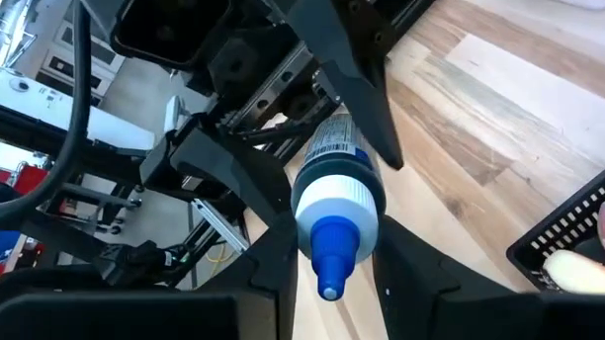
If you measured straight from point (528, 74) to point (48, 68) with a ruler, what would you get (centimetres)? Estimated: 596.8 centimetres.
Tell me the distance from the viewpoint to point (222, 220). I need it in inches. It's about 24.7 inches away.
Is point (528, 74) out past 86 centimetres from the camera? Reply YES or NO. NO
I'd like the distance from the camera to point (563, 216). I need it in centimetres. Roughly 24.8 centimetres from the viewpoint.
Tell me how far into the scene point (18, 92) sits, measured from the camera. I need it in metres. The depth is 3.576 metres.
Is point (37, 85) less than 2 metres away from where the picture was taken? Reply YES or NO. NO
